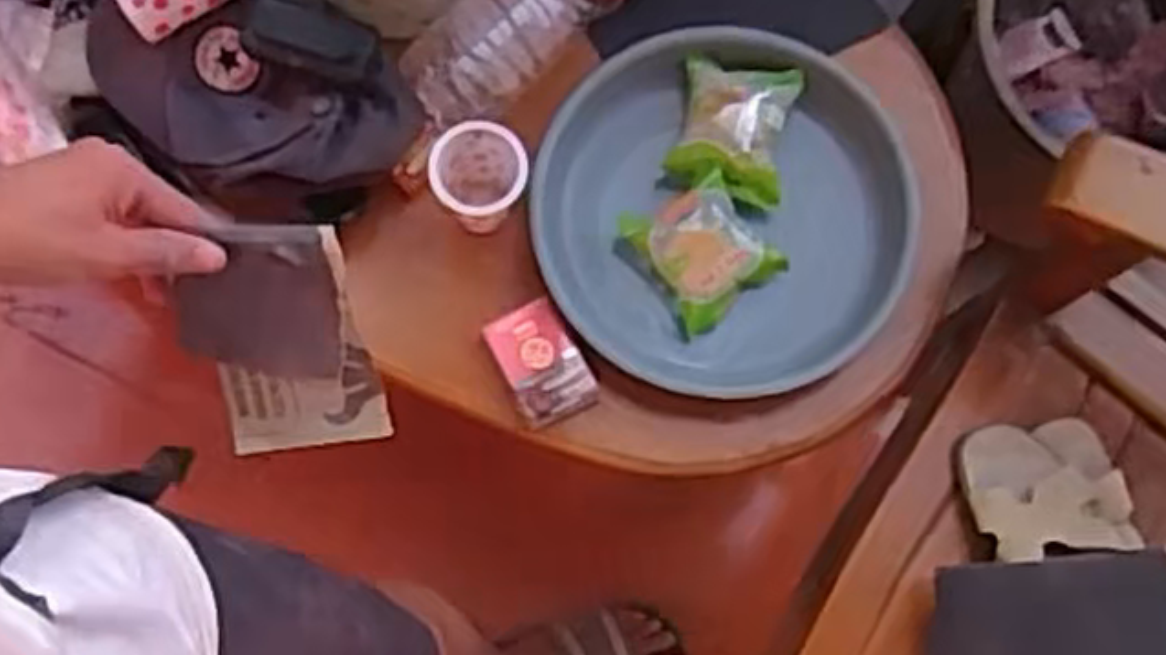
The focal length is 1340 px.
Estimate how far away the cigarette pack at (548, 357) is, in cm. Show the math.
Endpoints: (512, 309), (568, 420)
Physical span ~ 9.7 cm
Apparent span = sqrt((568 - 512)**2 + (420 - 309)**2) = 124 px
Depth = focal length * physical span / apparent span = 1340 * 9.7 / 124 = 104.8 cm
